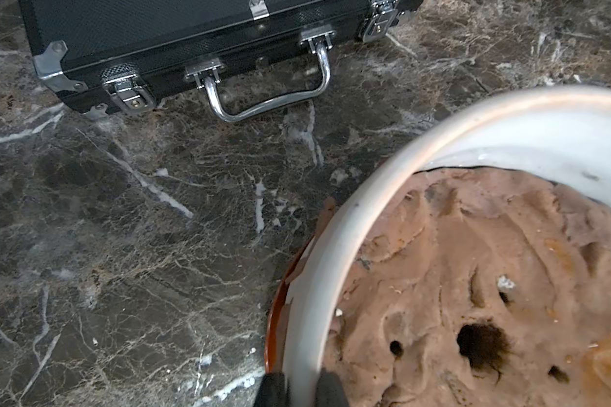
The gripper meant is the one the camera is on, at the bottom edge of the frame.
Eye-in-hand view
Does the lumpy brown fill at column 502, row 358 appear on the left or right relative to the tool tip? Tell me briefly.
I'd say right.
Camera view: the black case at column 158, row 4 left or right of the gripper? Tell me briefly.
Left, no doubt.
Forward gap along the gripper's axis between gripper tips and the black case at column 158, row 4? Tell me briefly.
192 mm forward.
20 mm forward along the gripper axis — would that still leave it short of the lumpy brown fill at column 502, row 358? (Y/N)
Y.
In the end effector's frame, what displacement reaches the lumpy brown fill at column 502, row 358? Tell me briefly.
Shift 87 mm right, 32 mm down and 35 mm forward.
